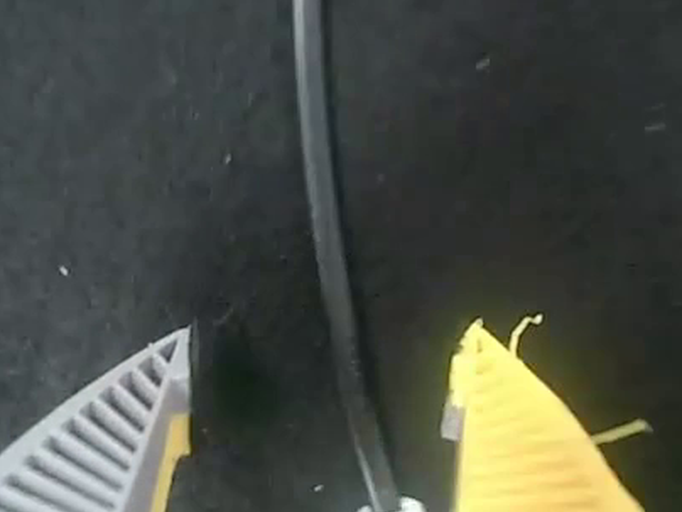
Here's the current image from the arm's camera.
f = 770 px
does the point at 517,430 sit closer to the lens than the point at 377,320 does
True or false? true
What's the distance between the point at 362,81 and the point at 402,328 (inches)? A rough figure will do. 2 in
Camera distance of the point at 402,328 (inches)? A rough figure will do. 6 in
What's the distance to the point at 517,29 from the camera position (inches)? A rough figure will do. 6 in
Find the distance between the point at 517,29 and the point at 517,430. Report lengths in inches. A rough figure will do. 3 in
What's the camera depth reading for the point at 514,110 (inches)? A rough figure will do. 6 in
